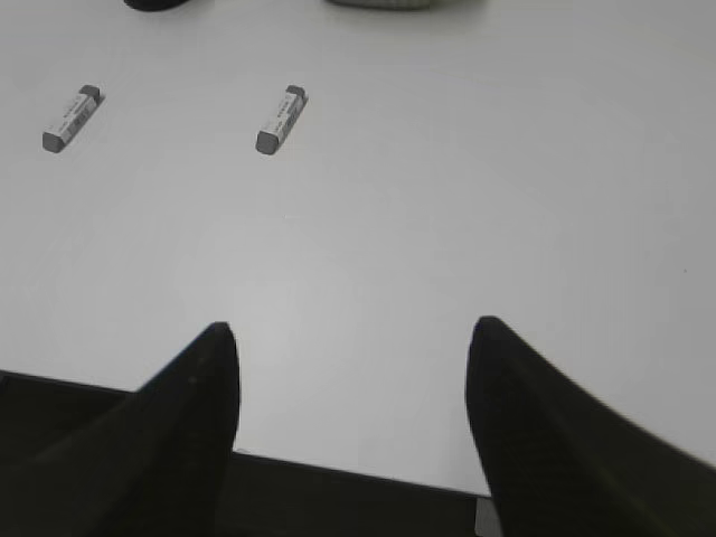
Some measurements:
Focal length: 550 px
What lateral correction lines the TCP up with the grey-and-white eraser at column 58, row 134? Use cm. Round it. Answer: 22 centimeters left
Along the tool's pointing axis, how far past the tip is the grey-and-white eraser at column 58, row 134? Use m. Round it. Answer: 0.33 meters
